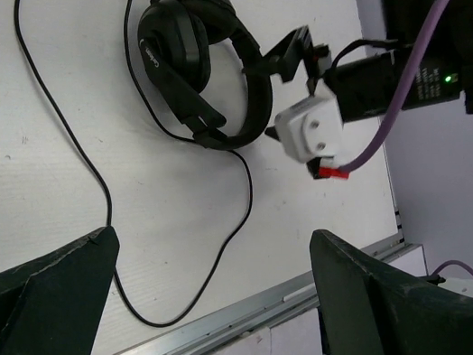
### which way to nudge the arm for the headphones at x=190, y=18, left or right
left

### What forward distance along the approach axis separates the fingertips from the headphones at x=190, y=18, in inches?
10.4

